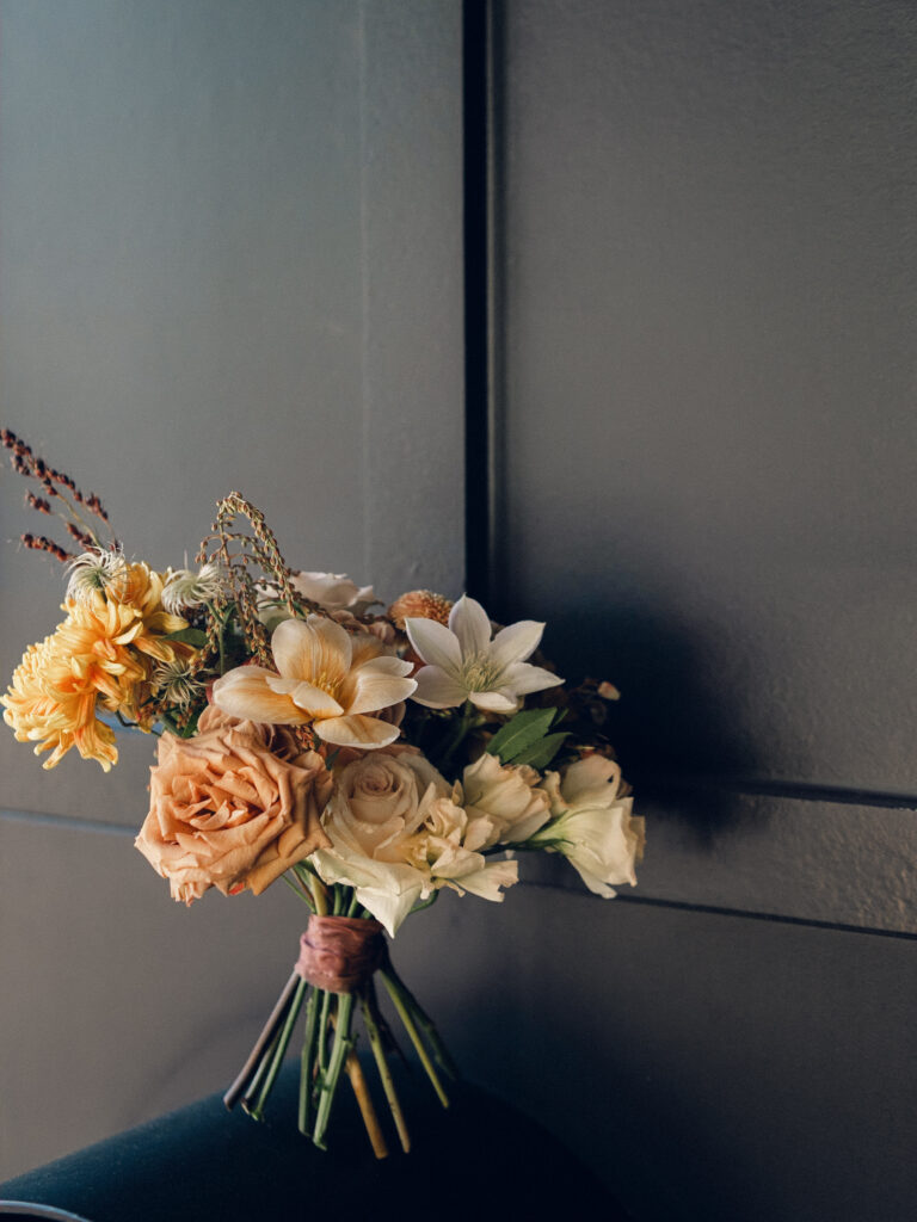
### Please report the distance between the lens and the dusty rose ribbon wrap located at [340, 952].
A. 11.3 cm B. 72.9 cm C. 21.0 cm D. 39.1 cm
B

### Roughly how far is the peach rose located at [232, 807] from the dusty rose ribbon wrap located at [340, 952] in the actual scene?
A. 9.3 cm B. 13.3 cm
B

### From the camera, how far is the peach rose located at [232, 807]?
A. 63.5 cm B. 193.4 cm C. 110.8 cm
A

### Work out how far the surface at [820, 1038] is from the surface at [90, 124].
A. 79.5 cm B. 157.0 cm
A

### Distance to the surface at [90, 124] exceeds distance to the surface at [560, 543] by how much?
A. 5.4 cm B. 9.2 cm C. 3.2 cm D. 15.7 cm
D

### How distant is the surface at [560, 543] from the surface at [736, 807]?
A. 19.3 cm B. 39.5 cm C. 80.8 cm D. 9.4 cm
A

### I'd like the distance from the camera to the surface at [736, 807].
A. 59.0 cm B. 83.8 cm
B

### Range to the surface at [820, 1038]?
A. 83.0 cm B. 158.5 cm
A

